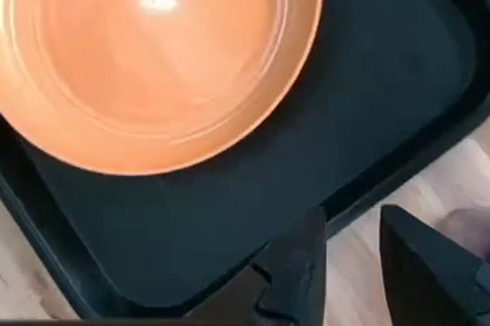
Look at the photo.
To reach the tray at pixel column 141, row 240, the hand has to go left.
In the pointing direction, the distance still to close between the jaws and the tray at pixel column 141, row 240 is 19.1 centimeters.
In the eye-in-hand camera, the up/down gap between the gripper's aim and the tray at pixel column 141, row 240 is 12.6 centimeters down.
